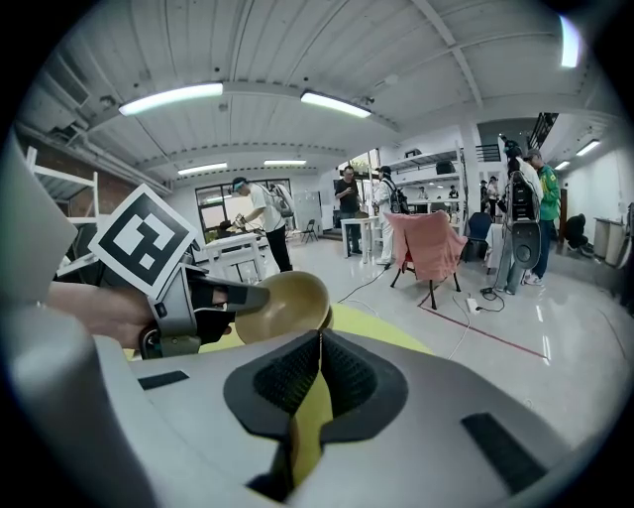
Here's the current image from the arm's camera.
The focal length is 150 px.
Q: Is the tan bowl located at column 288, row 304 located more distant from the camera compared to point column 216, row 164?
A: No
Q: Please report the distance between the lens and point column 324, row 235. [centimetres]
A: 558.4 centimetres
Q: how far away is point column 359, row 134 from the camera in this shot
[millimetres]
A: 3122 millimetres
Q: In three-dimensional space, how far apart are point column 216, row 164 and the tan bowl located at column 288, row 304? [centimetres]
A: 430.2 centimetres
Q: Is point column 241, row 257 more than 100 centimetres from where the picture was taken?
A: Yes
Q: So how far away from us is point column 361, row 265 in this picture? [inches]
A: 99.2 inches
